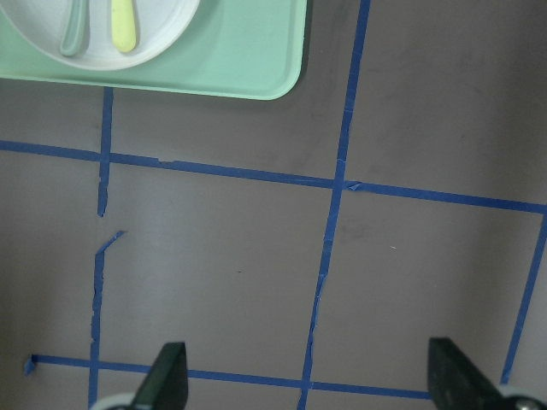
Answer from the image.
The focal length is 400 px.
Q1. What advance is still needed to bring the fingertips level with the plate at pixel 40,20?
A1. roughly 9 in

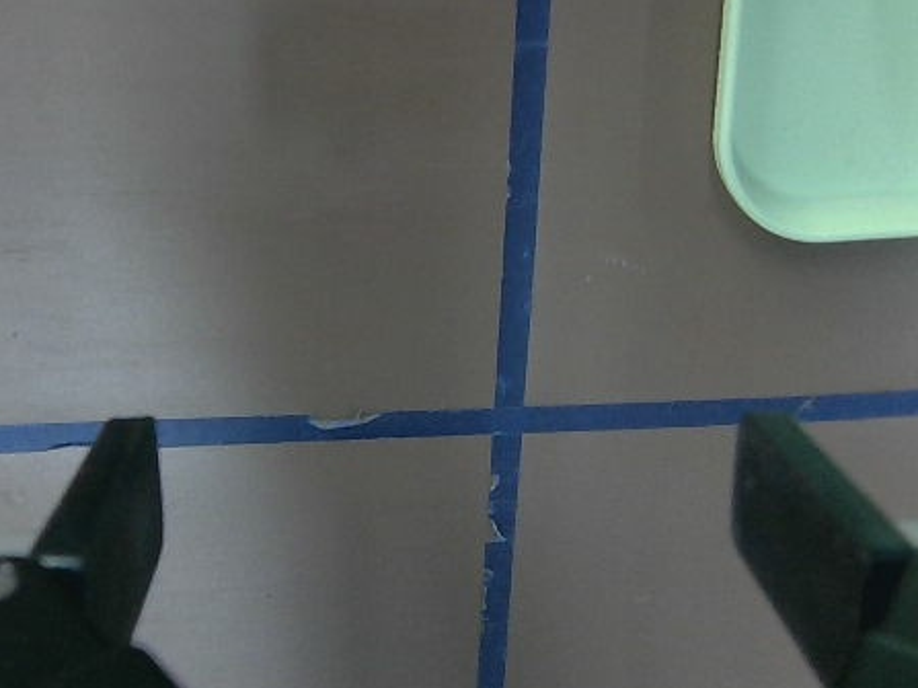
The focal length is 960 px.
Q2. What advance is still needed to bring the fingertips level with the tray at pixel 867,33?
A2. roughly 5 in

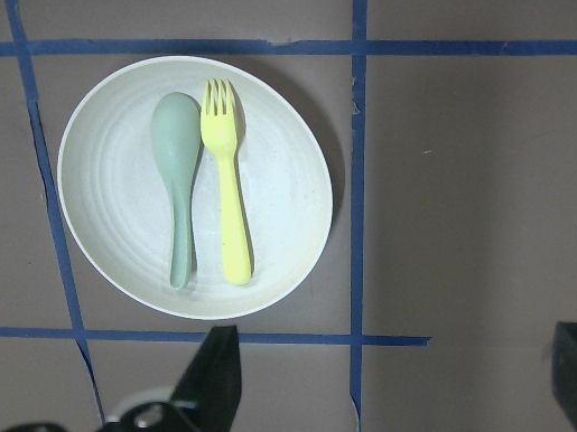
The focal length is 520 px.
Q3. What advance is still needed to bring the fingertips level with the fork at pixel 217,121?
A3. roughly 9 in

